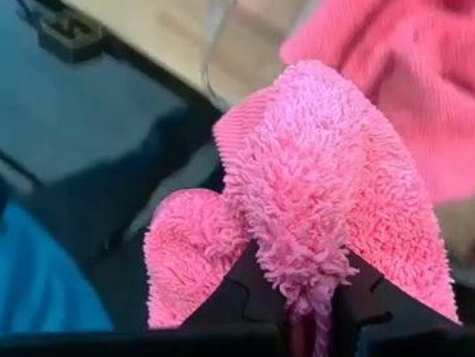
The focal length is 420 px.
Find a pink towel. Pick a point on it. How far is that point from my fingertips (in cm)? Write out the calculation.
Where the fingertips would meet: at (300, 243), depth ≈ 10.9 cm
Pink towel: at (324, 197), depth ≈ 8.5 cm
Ahead = object depth - fingertip depth = 8.5 - 10.9 = -2.4 cm
Right of the fingertips ≈ 0.2 cm
Down from the fingertips ≈ -1.3 cm
Distance = √(ahead² + right² + down²) = √((-2.4)² + 0.2² + (-1.3)²) = 2.7 cm
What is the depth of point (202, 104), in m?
0.426
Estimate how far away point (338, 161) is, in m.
0.091
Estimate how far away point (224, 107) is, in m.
0.415
